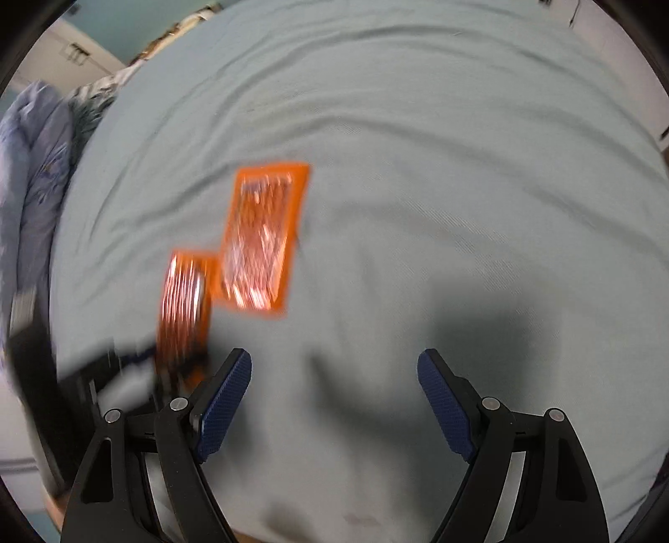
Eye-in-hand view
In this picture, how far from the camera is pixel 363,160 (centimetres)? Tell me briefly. 16.6 cm.
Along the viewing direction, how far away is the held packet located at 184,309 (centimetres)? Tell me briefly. Estimated at 17.7 cm.
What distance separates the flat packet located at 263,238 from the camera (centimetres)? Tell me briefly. Around 17.1 cm.
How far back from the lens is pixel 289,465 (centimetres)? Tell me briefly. Depth: 15.6 cm.
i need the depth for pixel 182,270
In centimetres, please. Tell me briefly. Looks like 18.1 cm.
